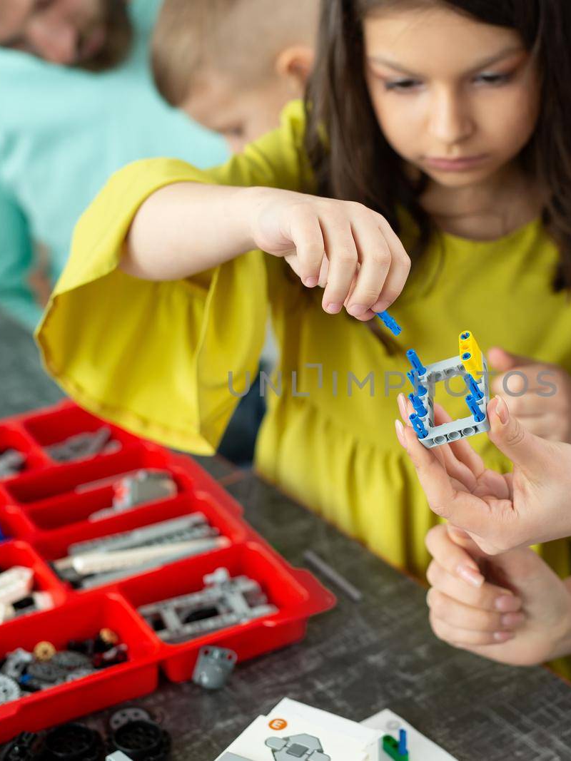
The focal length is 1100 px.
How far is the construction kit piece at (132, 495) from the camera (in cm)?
100.3
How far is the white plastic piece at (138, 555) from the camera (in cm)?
91.8
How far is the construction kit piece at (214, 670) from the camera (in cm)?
80.9
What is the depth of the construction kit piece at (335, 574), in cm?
95.2
